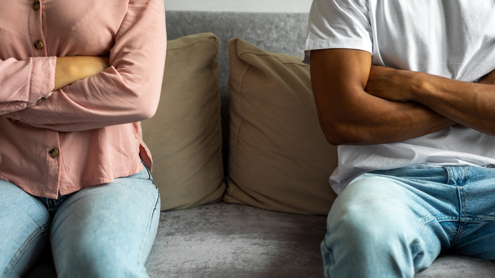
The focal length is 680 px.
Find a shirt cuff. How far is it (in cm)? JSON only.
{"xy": [41, 79], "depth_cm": 132.1}
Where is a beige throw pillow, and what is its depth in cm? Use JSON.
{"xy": [188, 125], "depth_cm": 170.1}
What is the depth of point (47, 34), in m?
1.375
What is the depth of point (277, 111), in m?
1.686
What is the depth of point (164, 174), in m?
1.671
